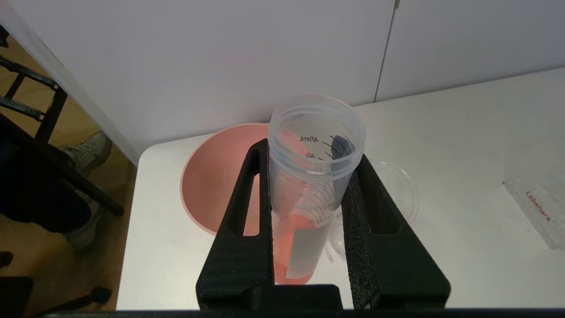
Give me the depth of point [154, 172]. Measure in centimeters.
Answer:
It's roughly 43.2 cm from the lens.
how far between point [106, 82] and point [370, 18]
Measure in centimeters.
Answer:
33.6 cm
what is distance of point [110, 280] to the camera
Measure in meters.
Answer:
1.101 m, roughly.
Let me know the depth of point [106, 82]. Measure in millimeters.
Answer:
353 mm.
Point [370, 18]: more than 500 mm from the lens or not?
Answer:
No.
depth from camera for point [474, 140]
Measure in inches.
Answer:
Approximately 15.9 in.
